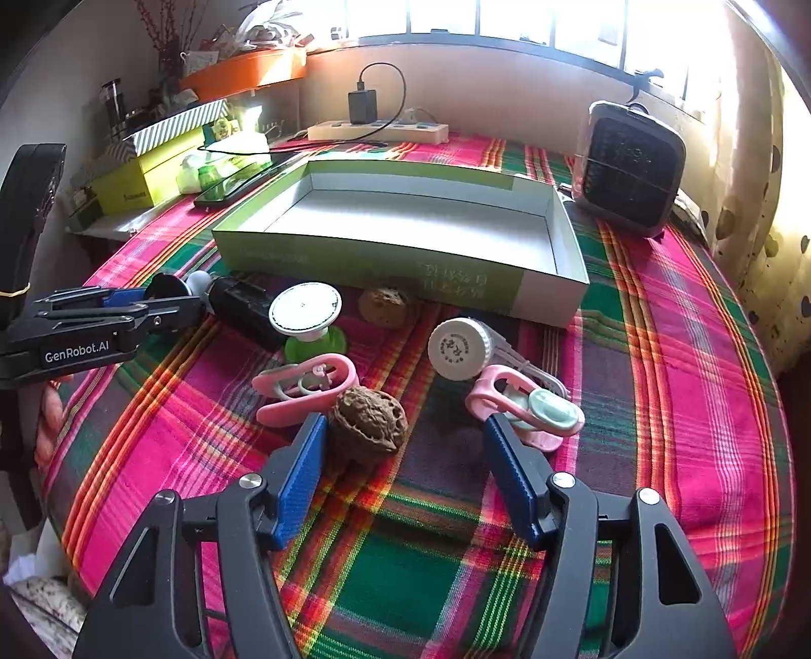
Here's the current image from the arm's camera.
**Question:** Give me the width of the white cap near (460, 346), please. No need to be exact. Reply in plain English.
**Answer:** The white cap near (460, 346) measures 3 centimetres across.

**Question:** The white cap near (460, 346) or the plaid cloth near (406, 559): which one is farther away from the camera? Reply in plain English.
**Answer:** Between the plaid cloth near (406, 559) and the white cap near (460, 346), the one that lies farther from the camera is the white cap.

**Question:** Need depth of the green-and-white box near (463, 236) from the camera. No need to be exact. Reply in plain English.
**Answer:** Seen from the camera, the green-and-white box near (463, 236) lies at a depth of 23 centimetres.

